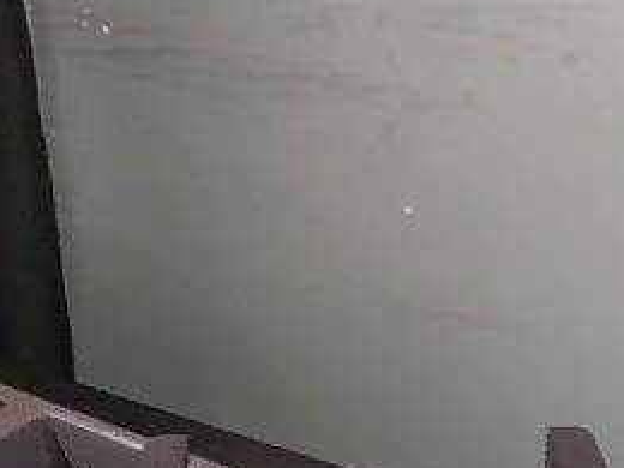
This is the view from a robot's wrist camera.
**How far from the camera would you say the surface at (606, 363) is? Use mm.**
Looks like 758mm.

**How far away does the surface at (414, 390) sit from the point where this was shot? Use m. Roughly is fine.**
I'd estimate 0.86m.

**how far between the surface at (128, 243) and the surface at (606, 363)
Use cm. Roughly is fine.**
Straight line: 48cm.

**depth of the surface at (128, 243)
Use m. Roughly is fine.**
That's 0.97m.

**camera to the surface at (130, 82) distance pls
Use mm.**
It's 902mm away.

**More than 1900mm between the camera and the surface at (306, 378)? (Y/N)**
N

